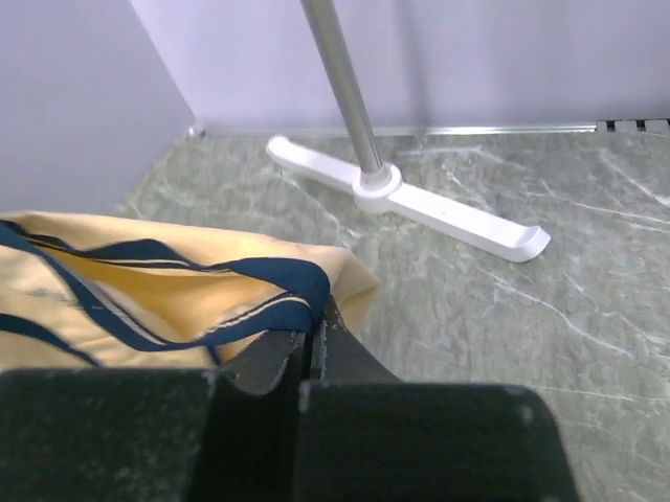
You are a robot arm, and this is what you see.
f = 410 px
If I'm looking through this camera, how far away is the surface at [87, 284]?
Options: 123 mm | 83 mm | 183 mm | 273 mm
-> 183 mm
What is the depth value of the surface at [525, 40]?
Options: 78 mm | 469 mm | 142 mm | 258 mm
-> 469 mm
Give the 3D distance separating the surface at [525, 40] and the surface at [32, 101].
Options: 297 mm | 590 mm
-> 590 mm
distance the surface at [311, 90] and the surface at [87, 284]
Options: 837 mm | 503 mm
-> 503 mm
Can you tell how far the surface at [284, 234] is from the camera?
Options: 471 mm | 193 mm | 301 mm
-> 471 mm
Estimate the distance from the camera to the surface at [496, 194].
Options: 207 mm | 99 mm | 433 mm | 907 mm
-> 433 mm
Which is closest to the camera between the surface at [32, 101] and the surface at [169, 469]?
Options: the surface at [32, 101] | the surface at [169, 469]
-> the surface at [169, 469]
